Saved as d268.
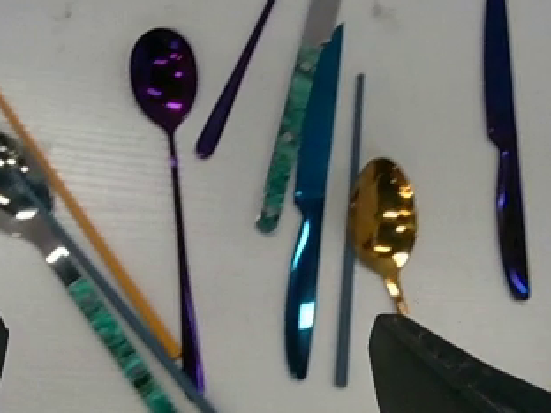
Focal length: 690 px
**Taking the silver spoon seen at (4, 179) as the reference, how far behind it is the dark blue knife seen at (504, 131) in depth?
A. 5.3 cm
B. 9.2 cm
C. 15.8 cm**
B

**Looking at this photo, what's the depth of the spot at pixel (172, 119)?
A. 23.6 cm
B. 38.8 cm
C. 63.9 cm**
B

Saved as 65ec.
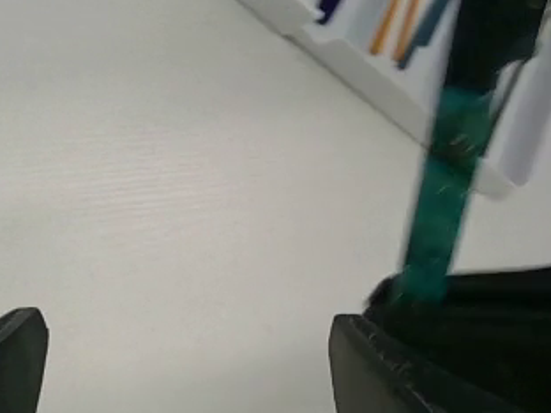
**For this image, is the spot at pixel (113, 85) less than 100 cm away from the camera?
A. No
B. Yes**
B

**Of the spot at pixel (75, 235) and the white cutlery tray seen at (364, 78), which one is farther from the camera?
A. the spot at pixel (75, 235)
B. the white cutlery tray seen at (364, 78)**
B

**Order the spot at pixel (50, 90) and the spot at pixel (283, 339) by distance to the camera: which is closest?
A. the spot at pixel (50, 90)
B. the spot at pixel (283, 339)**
A

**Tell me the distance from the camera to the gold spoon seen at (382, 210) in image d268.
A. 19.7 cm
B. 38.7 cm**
B

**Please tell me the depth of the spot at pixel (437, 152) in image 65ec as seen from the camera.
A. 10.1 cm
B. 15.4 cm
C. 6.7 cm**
B

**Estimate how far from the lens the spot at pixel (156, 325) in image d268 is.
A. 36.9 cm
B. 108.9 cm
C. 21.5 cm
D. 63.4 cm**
A

